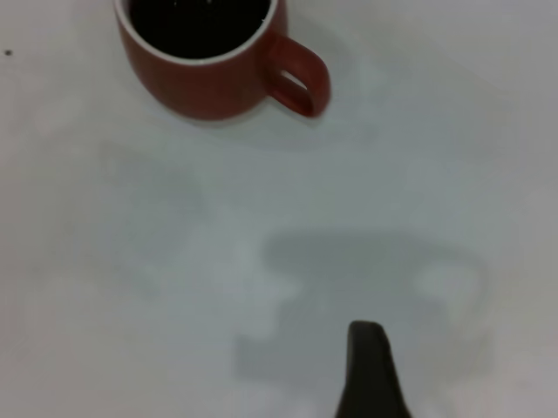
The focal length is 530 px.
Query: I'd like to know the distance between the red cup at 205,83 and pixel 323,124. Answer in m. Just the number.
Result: 0.100
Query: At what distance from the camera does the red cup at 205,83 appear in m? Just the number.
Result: 0.277
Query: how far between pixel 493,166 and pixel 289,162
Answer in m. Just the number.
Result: 0.136
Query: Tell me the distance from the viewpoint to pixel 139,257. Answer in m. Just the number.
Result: 0.329
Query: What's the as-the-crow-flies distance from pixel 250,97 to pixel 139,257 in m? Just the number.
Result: 0.119
